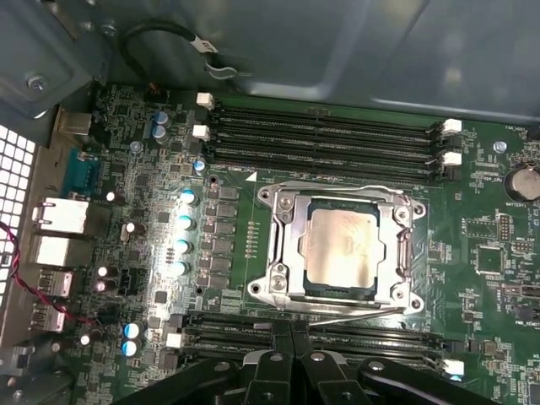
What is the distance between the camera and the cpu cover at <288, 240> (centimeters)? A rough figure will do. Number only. 19
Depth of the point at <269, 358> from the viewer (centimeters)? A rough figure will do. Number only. 11
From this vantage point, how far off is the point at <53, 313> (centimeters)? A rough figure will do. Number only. 17
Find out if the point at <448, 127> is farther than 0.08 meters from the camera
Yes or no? Yes.
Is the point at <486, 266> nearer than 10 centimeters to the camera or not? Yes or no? No.
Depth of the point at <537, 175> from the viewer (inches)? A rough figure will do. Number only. 8
